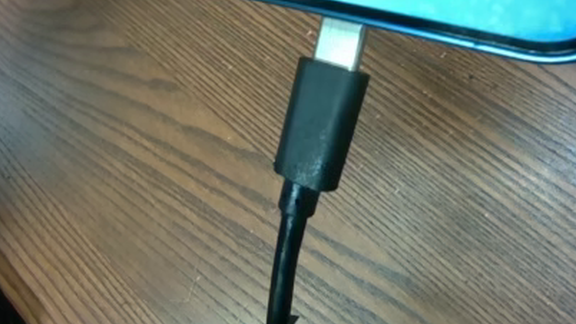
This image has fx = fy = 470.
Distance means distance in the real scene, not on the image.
Operator: Please estimate how far the point at (27,82) lies from the point at (164,151). Reply in plain English.
Robot: roughly 139 mm
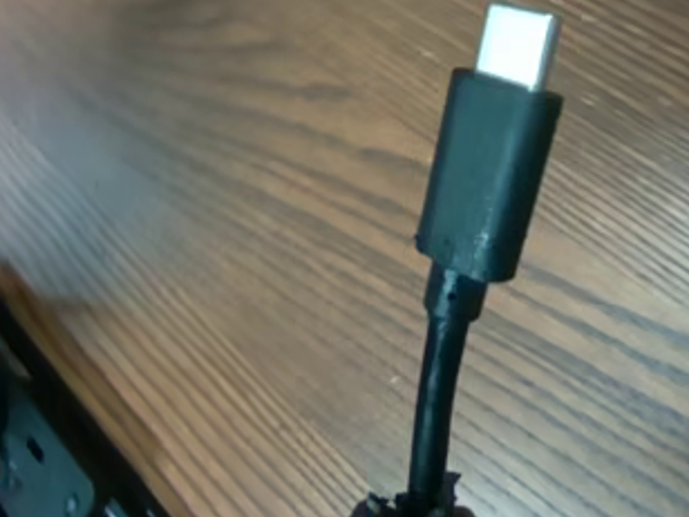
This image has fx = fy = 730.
Operator: Please estimate how far the point at (529,377) lies from the point at (538,258). Reply in plain English.
Robot: roughly 41 mm
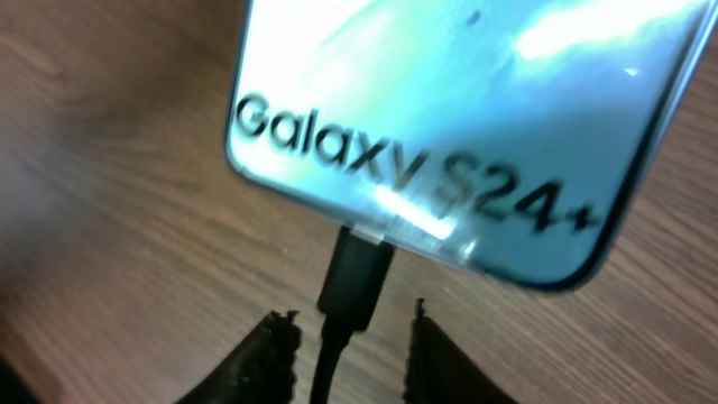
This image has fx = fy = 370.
Operator: Please estimate how far the point at (57,108) lies from the point at (226,248). Reply in plain English.
Robot: roughly 210 mm
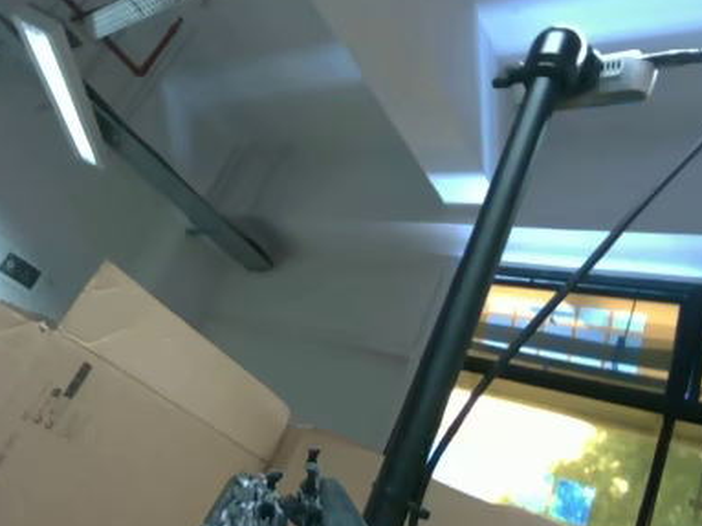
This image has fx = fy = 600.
Operator: Please estimate how far the point at (323,114) lies from the point at (389,402). Reply in plain English.
Robot: roughly 1874 mm
